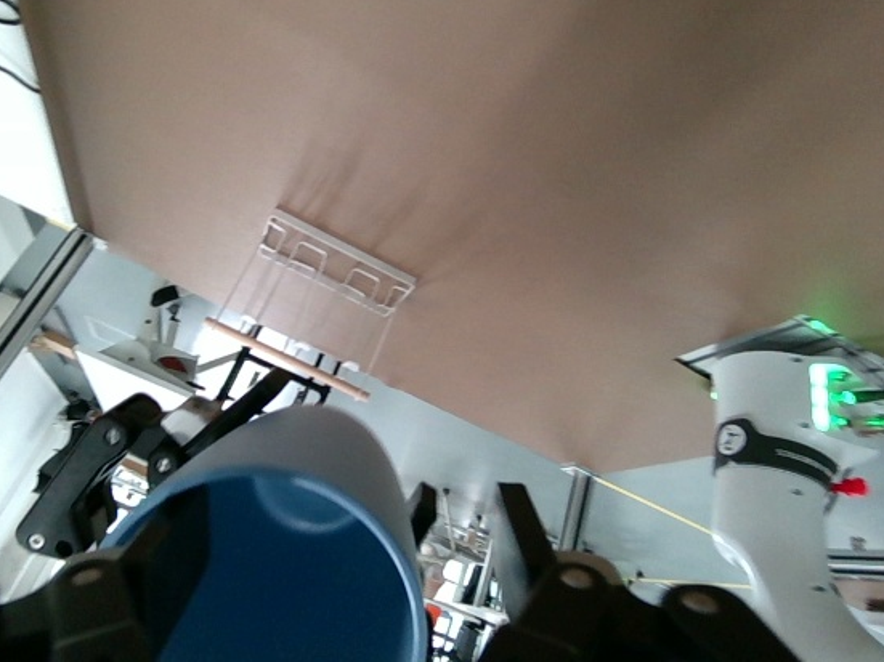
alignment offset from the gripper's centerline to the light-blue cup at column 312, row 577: 16 millimeters to the left; 42 millimeters down.
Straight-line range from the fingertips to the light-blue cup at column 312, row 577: 57 millimeters.
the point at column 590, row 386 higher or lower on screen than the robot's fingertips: Higher.
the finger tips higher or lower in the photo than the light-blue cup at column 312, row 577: Higher.
